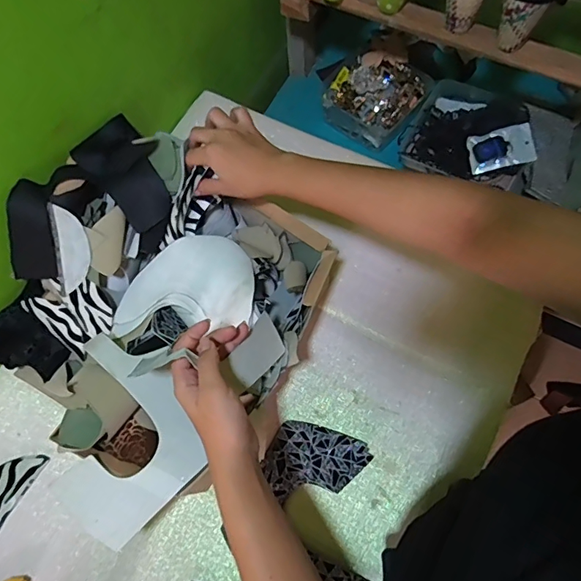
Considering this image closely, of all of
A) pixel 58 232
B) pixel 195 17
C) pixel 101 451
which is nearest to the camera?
pixel 101 451

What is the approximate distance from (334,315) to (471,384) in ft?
0.636

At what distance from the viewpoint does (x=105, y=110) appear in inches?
23.71

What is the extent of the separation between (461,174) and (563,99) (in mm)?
273

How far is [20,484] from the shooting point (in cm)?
56.5

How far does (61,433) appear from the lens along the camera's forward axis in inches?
18.86

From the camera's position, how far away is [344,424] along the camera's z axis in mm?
578

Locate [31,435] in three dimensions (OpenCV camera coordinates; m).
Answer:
(-0.328, 0.183, 0.585)

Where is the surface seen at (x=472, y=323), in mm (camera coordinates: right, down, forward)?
(241, 44, 612)

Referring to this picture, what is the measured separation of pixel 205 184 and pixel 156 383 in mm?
229

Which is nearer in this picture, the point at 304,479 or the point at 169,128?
the point at 304,479

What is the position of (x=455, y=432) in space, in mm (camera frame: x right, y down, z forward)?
(201, 172, 563)

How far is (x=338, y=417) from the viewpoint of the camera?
1.906 feet

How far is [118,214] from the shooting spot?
1.761 ft

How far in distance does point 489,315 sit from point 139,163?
484 millimetres

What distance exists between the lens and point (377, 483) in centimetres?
54.9

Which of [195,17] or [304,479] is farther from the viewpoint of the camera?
[195,17]

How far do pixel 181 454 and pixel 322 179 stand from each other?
309 millimetres

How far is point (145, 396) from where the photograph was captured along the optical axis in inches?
19.21

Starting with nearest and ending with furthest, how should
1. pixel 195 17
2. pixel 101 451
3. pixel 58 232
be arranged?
1. pixel 101 451
2. pixel 58 232
3. pixel 195 17

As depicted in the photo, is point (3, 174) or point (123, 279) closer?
point (3, 174)

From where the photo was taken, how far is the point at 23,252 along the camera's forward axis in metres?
0.539

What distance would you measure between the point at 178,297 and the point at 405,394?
304 millimetres
